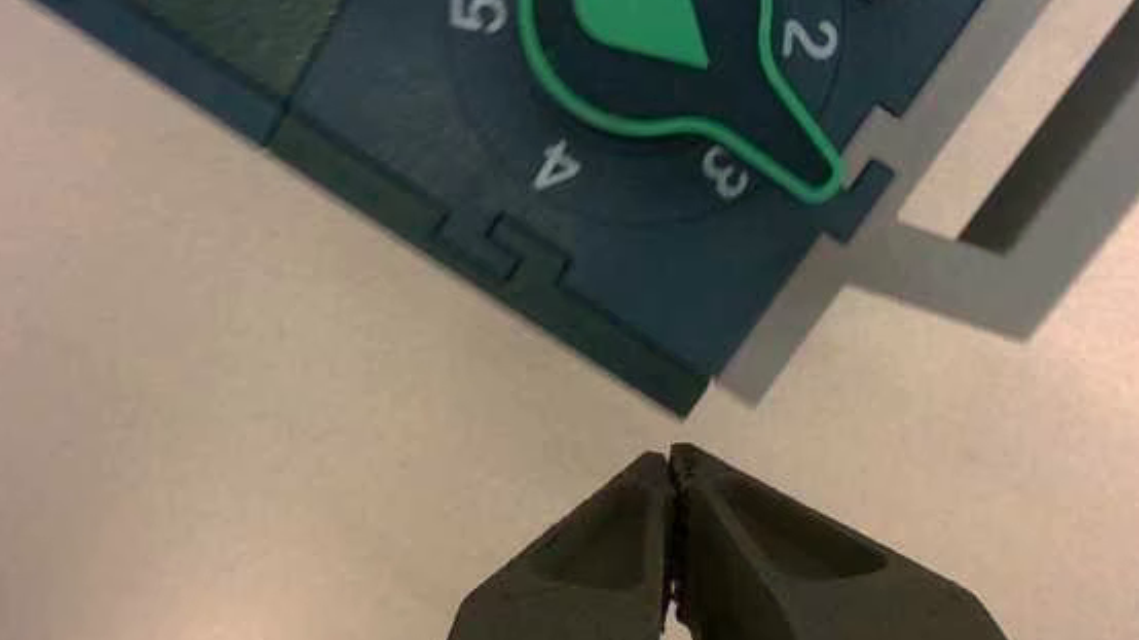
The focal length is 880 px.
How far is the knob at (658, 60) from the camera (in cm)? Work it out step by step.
True size ≈ 3.7 cm
Edges: (555, 99), (769, 20)
Apparent size = sqrt((769 - 555)^2 + (99 - 20)^2) = 228 px
Depth = focal length * true size / apparent size = 880 * 3.7 / 228 = 14.3 cm
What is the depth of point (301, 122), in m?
0.167
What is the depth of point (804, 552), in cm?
9.5
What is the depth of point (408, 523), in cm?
27.9
